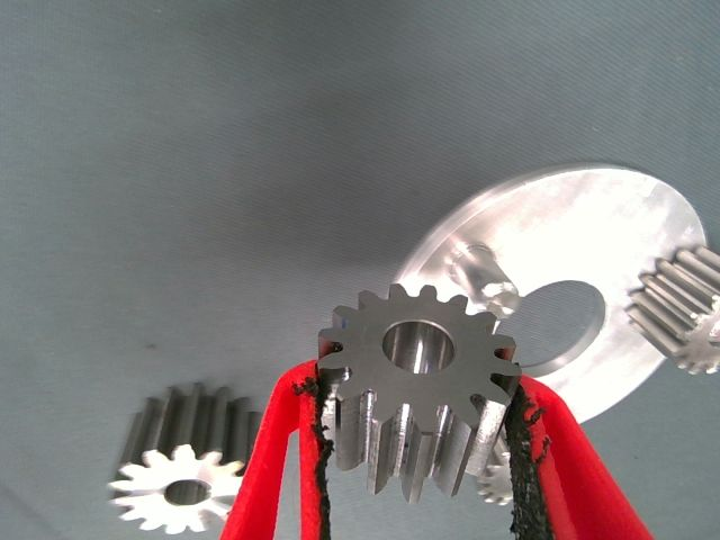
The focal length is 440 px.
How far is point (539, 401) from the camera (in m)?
0.080
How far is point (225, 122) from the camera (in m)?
0.123
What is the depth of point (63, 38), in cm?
10.7
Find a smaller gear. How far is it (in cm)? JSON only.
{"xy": [676, 309], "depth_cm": 16.1}
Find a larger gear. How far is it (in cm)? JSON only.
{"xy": [433, 379], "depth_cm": 8.3}
